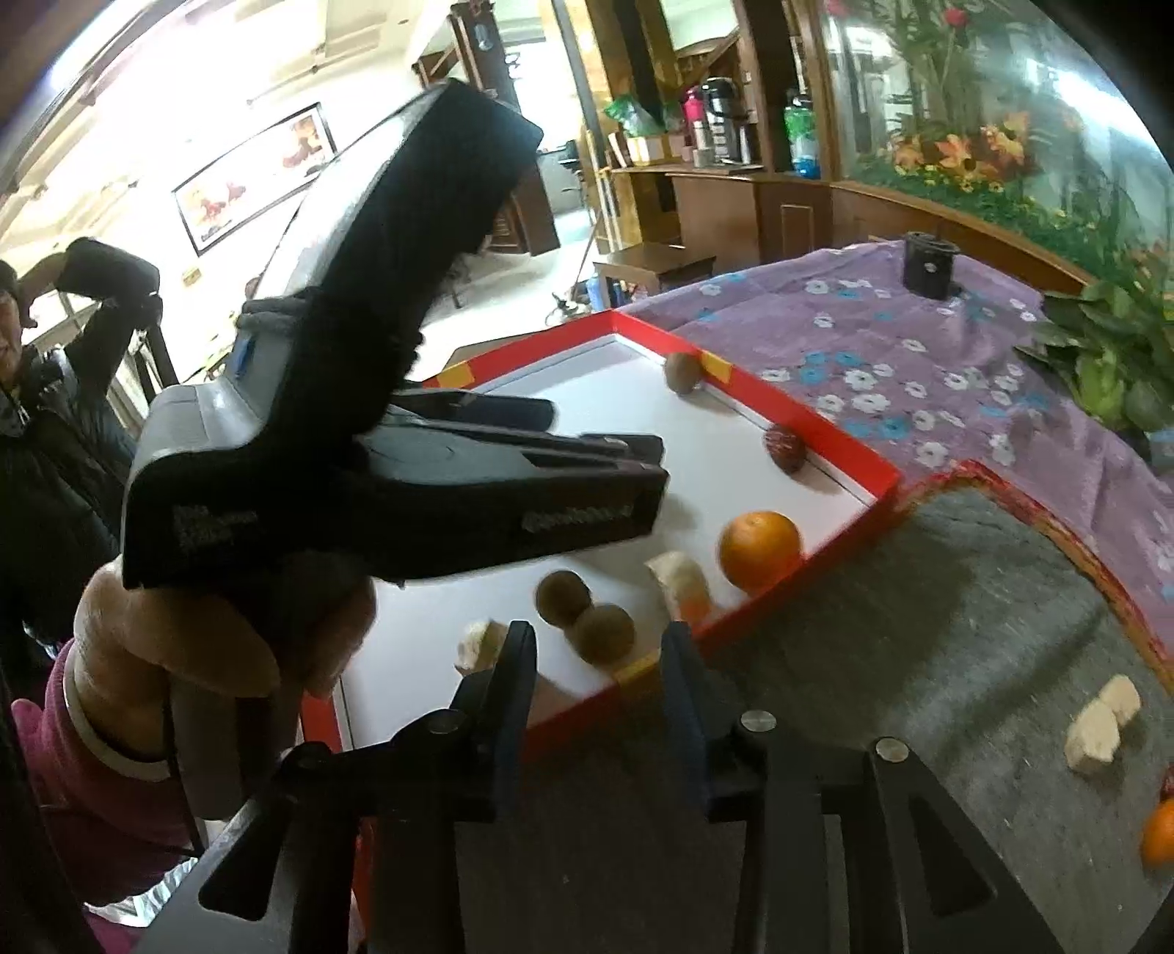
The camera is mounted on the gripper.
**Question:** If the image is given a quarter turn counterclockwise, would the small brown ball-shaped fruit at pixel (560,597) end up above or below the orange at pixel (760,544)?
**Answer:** Below.

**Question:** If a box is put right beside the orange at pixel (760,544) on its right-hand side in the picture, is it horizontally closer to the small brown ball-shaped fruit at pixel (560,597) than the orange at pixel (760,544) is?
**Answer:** No.

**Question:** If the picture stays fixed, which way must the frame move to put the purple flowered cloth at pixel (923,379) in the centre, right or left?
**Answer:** Right.

